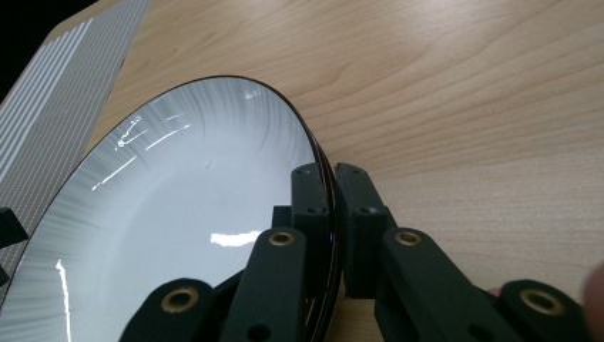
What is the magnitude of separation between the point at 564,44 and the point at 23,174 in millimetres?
487

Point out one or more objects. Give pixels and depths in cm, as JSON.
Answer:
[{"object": "top plate", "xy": [177, 214], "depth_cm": 17.8}]

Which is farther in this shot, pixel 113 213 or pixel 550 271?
pixel 113 213

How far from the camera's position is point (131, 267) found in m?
0.178

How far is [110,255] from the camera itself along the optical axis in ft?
0.603

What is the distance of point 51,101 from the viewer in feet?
1.362

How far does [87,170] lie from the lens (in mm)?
187

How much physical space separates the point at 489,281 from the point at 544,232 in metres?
0.027

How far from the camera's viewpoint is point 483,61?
0.512ft

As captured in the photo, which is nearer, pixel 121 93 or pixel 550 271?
pixel 550 271

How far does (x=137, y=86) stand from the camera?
31.9cm

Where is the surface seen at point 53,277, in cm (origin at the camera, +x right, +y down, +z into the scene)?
(-13.9, 6.0, 17.3)

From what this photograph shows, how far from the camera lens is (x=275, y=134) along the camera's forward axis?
0.476 ft

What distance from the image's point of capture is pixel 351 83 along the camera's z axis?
18.9 cm

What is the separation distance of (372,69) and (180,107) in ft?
0.381

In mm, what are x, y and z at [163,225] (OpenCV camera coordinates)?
(-81, 32, 180)

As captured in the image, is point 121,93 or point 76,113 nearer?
point 121,93

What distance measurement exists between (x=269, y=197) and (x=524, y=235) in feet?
0.339
